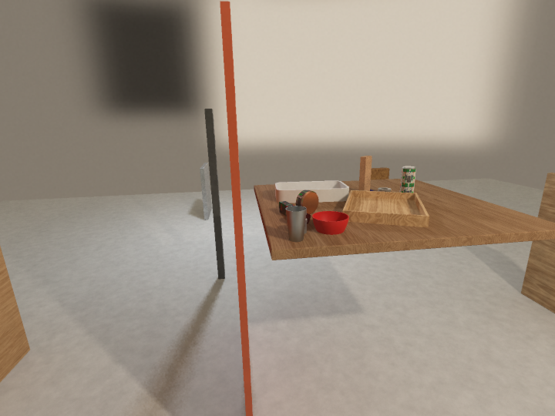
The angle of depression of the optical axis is 16 degrees.
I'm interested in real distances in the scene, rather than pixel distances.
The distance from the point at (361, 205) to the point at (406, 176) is 236 mm.
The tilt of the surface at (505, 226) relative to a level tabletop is 0 degrees.
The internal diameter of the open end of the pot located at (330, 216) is 103 mm.
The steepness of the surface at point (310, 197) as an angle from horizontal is 89 degrees.
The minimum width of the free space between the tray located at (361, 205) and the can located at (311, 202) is 93 mm.
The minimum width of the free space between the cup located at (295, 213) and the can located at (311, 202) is 188 mm.
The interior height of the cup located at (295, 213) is 82 mm.
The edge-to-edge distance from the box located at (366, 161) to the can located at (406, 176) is 143 mm.
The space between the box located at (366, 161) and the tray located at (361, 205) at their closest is 73 mm.
